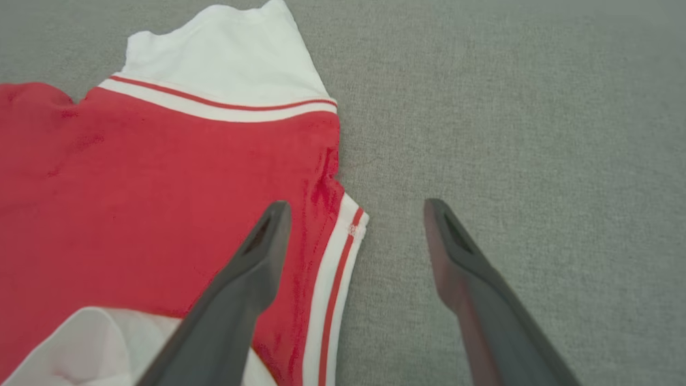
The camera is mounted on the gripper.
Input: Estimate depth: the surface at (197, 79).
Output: Roughly 0.230 metres.
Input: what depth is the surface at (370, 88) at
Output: Around 0.233 metres.
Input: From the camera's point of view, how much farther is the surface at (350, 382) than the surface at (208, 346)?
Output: Roughly 0.098 metres farther from the camera.
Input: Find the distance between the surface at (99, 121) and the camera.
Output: It's 0.219 metres away.
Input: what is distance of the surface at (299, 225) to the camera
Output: 0.183 metres, roughly.
